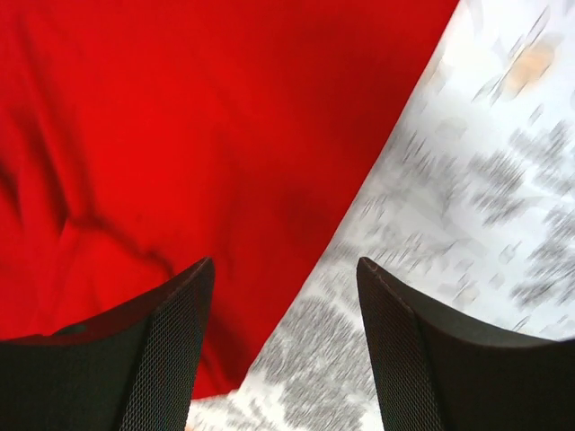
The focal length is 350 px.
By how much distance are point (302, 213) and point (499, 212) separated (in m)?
0.097

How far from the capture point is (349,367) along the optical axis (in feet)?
0.720

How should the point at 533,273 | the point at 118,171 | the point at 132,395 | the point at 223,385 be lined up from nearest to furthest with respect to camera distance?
the point at 132,395 → the point at 533,273 → the point at 118,171 → the point at 223,385

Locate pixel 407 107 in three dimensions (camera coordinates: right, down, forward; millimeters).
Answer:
(56, -52, 164)

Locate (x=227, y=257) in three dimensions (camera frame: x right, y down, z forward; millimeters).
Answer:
(-36, 23, 212)

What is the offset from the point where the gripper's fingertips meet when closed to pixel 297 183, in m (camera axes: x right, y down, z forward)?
(0.007, -0.038, 0.037)

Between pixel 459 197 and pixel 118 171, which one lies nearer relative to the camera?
pixel 459 197

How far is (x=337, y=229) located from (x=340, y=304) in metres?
0.047

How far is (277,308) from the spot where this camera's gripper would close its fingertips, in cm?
7.6

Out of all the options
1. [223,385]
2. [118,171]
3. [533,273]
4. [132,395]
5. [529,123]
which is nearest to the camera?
[132,395]

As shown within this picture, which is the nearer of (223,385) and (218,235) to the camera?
(218,235)

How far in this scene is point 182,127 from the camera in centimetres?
19.2

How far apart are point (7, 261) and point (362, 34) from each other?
0.292 m

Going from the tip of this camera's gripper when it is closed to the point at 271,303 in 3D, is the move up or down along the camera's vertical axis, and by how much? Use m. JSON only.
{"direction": "down", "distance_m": 0.033}

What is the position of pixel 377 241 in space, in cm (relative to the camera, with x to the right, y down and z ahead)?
(4.8, 1.2, 18.8)

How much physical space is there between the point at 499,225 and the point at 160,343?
6.31 inches

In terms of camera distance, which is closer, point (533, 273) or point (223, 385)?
point (533, 273)

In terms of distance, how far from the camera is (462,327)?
3.01 inches

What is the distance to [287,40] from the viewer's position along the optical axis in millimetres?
164

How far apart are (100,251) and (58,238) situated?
30 millimetres

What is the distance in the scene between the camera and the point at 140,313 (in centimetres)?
8.6

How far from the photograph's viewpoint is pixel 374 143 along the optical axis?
0.170 m

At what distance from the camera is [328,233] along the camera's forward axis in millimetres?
192

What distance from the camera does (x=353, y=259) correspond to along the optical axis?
19.5cm

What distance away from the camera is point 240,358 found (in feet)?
0.775

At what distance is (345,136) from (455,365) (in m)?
0.128

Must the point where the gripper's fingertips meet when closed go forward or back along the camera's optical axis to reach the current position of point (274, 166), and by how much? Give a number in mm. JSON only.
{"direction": "forward", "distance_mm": 37}
